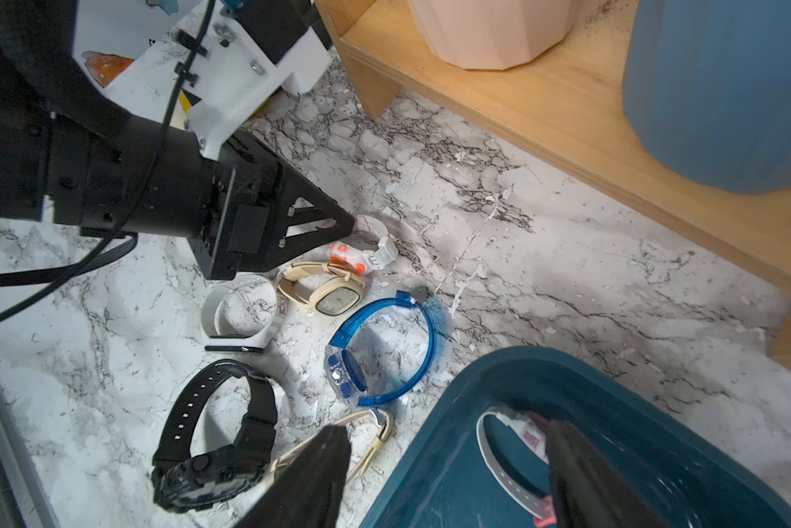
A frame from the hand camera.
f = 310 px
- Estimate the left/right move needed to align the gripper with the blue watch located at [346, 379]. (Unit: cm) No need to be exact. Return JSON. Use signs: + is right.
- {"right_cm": -6}
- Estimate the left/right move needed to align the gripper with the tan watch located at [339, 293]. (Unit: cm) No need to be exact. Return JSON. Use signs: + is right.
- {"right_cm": -8}
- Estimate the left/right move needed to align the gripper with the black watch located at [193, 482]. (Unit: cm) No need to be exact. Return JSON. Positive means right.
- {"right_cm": -14}
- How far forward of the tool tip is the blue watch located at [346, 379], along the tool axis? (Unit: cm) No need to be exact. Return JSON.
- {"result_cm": 9}
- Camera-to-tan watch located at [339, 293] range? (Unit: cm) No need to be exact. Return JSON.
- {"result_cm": 24}
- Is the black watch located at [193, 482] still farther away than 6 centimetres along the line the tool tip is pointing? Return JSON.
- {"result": false}
